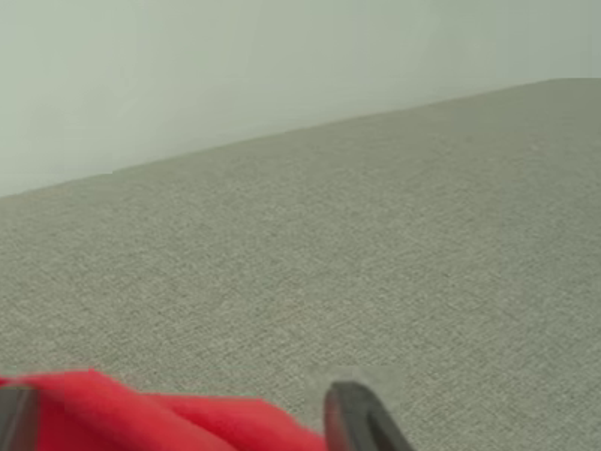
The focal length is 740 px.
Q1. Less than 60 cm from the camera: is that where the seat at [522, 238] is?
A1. yes

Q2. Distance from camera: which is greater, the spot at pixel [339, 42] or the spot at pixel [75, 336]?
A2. the spot at pixel [339, 42]

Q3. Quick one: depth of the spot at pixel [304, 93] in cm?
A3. 54.6 cm

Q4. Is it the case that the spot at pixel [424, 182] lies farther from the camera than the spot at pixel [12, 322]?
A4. yes

